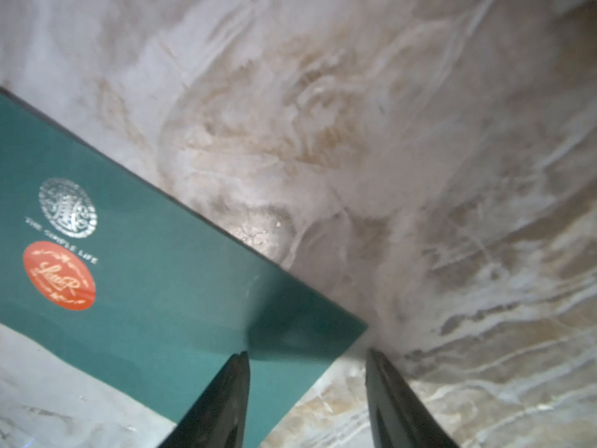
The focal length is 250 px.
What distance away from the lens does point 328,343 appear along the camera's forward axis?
0.10m

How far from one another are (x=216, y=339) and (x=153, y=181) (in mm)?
63

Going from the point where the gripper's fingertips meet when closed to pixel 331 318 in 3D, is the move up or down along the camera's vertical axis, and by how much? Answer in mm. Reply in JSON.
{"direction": "up", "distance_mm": 19}

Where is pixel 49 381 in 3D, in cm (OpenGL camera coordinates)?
(-13.4, -8.0, -14.2)

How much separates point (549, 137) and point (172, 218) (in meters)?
0.11

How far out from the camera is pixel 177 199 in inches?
3.34

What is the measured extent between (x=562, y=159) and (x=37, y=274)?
7.33 inches

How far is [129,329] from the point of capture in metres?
0.11

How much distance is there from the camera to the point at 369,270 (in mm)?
81

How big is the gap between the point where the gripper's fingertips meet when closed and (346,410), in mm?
32

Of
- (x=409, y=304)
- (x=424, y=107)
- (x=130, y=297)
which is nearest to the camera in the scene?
(x=424, y=107)

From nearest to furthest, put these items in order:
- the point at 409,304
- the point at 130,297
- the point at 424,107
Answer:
the point at 424,107 < the point at 409,304 < the point at 130,297

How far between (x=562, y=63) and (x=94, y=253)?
151 millimetres

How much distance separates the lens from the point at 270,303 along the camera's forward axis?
0.305 ft

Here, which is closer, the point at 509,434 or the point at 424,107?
the point at 424,107

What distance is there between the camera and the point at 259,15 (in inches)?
2.41

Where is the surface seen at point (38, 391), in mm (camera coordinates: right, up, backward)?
(-147, -89, -148)

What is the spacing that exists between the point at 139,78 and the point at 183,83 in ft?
0.04

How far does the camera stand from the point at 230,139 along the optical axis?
0.07 m

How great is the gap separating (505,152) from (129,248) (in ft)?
0.40

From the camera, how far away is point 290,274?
8.7 cm

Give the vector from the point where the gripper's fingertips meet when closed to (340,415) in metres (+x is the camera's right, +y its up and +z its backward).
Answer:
(0.014, -0.027, -0.014)

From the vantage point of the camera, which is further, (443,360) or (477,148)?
(443,360)

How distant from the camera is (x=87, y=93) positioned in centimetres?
7.7

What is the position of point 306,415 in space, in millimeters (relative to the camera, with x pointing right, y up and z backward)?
(4, -80, -113)

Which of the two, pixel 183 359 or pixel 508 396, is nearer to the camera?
pixel 508 396

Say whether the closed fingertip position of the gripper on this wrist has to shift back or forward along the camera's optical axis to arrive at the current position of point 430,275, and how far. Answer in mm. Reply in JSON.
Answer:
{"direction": "back", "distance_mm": 18}
